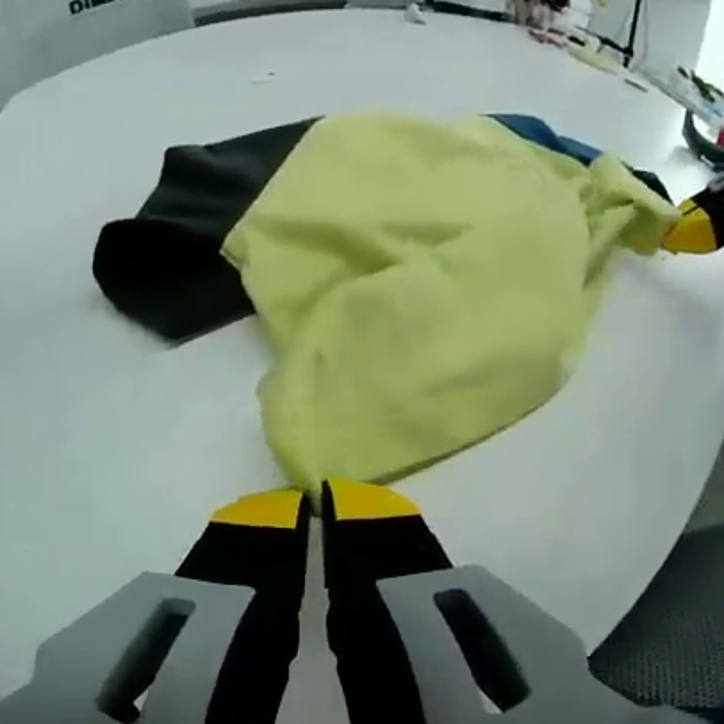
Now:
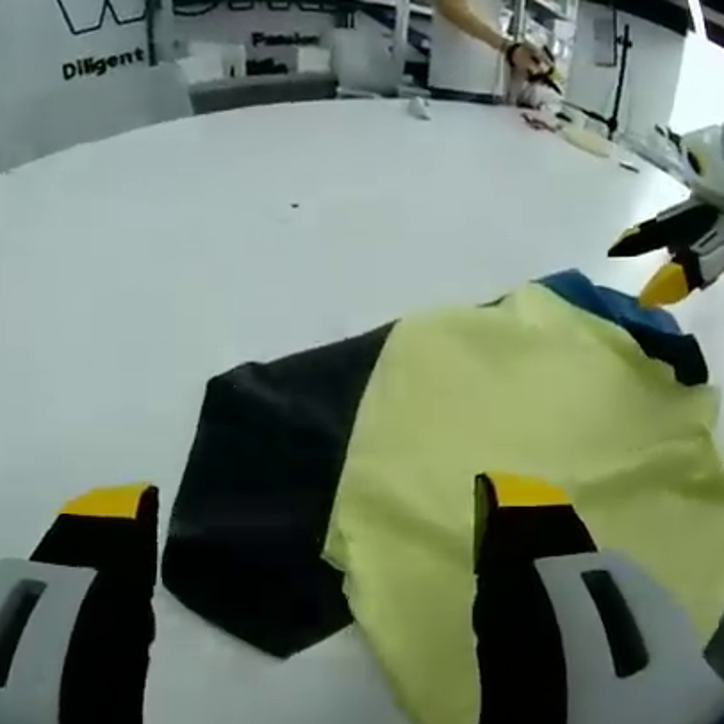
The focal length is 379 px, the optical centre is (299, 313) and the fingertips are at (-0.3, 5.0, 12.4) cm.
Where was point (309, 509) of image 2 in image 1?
[222, 223]
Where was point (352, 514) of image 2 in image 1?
[257, 227]
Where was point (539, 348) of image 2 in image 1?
[470, 153]
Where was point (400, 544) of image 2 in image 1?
[298, 251]
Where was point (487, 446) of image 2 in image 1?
[397, 204]
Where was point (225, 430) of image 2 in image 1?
[173, 185]
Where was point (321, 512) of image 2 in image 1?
[230, 223]
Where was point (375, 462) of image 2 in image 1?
[286, 196]
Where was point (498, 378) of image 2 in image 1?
[424, 165]
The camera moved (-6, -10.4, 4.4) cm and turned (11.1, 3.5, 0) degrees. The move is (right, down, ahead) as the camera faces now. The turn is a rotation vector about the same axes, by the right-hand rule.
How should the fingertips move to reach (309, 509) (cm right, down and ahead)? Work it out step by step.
In image 1: (222, 223)
Lens distortion: too large to triangulate
Depth ≈ 16.5 cm
Right of the camera ≈ 0.5 cm
Down from the camera ≈ 9.4 cm
From the fingertips = (right, down, depth) - fingertips = (0.5, 9.4, 16.5) - (-0.3, 5.0, 12.4) = (0.8, 4.4, 4.1) cm
Would closing now pinch that exact spot? no
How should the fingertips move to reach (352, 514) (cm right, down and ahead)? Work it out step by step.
In image 1: (257, 227)
Lens distortion: too large to triangulate
Depth ≈ 16.2 cm
Right of the camera ≈ 2.5 cm
Down from the camera ≈ 9.6 cm
From the fingertips = (right, down, depth) - fingertips = (2.5, 9.6, 16.2) - (-0.3, 5.0, 12.4) = (2.8, 4.6, 3.8) cm
Would closing now pinch that exact spot? no
